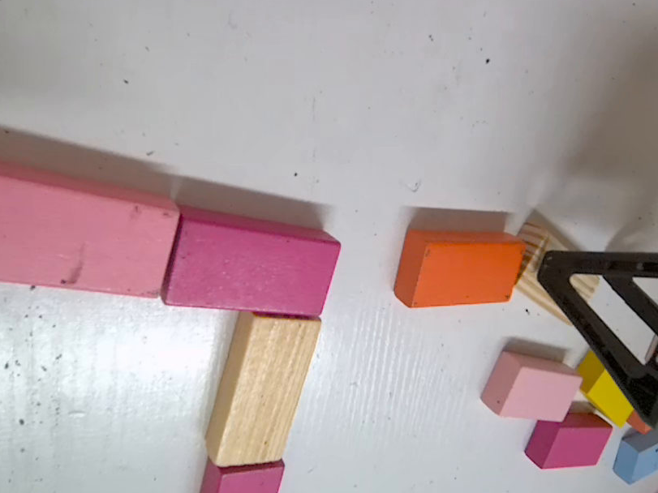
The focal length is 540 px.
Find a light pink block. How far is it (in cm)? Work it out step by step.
Position in the image: (533, 387)
Opposite edges: (525, 418), (538, 357)
Span in pixels = √((538 − 525)² + (418 − 357)²) = 62 px
True span ≈ 3.3 cm
Distance from the camera = focal length × true span / span in pixels = 540 × 3.3 / 62 = 28.7 cm
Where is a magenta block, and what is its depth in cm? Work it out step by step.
Position in the image: (251, 266)
Opposite edges: (244, 310), (259, 219)
Span in pixels = √((259 − 244)² + (310 − 219)²) = 92 px
True span ≈ 3.0 cm
Distance from the camera = focal length × true span / span in pixels = 540 × 3.0 / 92 = 17.6 cm
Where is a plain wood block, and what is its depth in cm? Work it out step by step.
Position in the image: (268, 353)
Opposite edges: (238, 465), (281, 317)
Span in pixels = √((281 − 238)² + (465 − 317)²) = 154 px
True span ≈ 6.0 cm
Distance from the camera = focal length × true span / span in pixels = 540 × 6.0 / 154 = 21.0 cm
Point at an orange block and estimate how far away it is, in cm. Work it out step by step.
Position in the image: (457, 266)
Opposite edges: (458, 304), (460, 232)
Span in pixels = √((460 − 458)² + (304 − 232)²) = 72 px
True span ≈ 3.2 cm
Distance from the camera = focal length × true span / span in pixels = 540 × 3.2 / 72 = 24.0 cm
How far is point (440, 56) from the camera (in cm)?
21.4
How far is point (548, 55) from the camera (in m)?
0.242
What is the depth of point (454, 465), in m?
0.306
